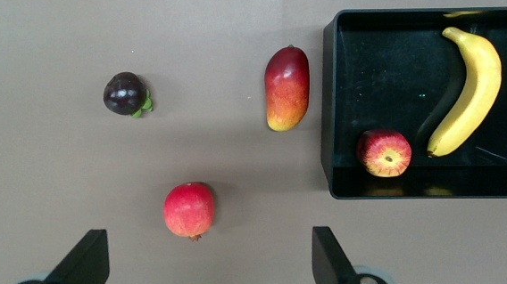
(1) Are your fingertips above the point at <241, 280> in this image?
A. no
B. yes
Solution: B
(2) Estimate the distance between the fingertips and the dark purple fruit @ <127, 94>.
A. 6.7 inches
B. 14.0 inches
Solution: B
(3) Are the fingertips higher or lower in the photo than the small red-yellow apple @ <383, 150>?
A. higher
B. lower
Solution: B
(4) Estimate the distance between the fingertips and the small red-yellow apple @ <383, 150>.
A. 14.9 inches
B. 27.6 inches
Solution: A
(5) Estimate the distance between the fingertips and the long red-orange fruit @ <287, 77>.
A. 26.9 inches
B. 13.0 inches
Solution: B
